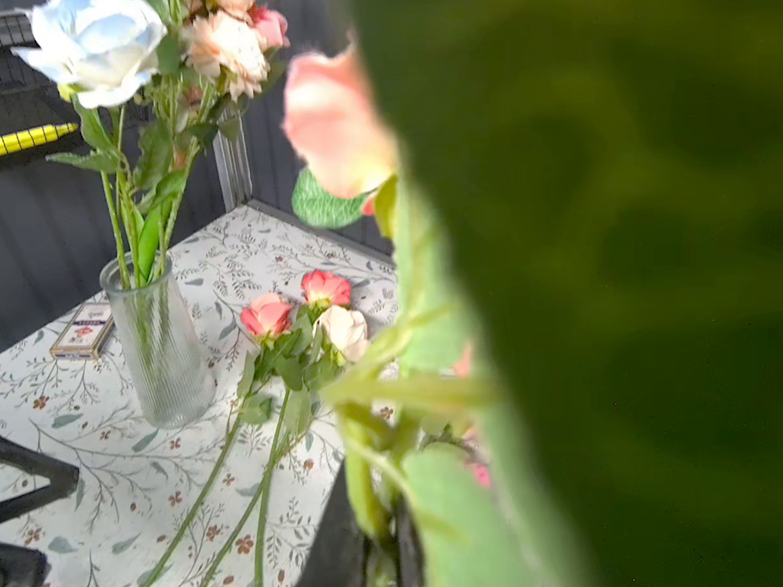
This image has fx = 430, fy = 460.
(1) Scanning the image like a line of Arabic text, which would you come to first, the green leaf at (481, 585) or the flower at (100, 33)?
Solution: the green leaf
(2) Under the rule 'ignore the flower at (100, 33) unless it is the nearer of it and the green leaf to the lens', is the flower at (100, 33) ignored?
Solution: yes
(3) If you widened the canvas to add room next to the green leaf on the side away from the flower at (100, 33), which edge would you extend, right or left?
Solution: right
(4) Which wording, closer to or farther from, turns 'the flower at (100, 33) is ___ the lens than the green leaf' into an incorrect statement?
Solution: closer to
(5) Which of the flower at (100, 33) or the green leaf would a wiper moving upward from the image's bottom border reach sooner?
Solution: the green leaf
(6) In a coordinate system for this image where y increases upward, would the green leaf get a higher y value than the flower at (100, 33)?
Solution: no
